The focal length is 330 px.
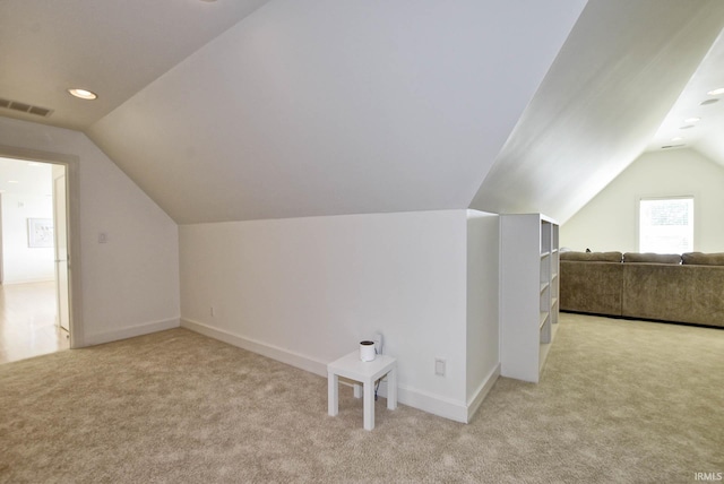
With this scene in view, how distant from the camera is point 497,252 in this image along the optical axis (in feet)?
9.10

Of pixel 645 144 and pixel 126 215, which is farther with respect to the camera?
pixel 645 144

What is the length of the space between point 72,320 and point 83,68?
2736 millimetres

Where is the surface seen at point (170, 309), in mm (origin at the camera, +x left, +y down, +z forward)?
(2566, 901, 4410)

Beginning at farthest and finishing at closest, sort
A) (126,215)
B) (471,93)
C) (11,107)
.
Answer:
(126,215), (11,107), (471,93)

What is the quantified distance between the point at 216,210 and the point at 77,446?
2298 mm

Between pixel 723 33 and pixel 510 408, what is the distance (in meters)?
3.67

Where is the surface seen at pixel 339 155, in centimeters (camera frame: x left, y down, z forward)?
(15, -57, 218)

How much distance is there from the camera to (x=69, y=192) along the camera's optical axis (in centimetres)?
357

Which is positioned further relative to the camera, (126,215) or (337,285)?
(126,215)

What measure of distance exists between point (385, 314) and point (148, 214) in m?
3.50

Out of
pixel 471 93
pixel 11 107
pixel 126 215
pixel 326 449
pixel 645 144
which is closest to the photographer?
pixel 471 93

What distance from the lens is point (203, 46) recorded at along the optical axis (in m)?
1.99

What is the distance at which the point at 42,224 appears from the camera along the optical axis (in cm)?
922

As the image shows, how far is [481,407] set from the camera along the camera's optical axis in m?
2.30

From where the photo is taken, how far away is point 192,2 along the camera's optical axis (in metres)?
1.63

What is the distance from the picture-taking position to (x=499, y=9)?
1276 millimetres

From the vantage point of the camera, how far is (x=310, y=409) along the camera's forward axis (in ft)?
7.45

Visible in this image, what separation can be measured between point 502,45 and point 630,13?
0.88m

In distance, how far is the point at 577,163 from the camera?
388cm

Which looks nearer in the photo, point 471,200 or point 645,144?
point 471,200

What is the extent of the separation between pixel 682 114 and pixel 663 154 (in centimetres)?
284

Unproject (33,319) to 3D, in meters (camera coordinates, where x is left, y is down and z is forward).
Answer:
(4.85, 1.14, 4.87)
